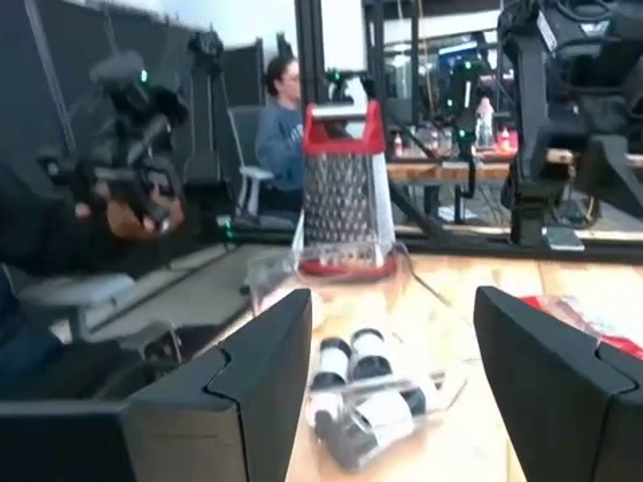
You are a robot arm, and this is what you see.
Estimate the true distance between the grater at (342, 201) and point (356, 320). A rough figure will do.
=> 7 inches
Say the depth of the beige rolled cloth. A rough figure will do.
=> I'd need a view that shows the beige rolled cloth, and this one doesn't.
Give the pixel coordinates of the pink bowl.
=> The camera can't see the pink bowl from here.
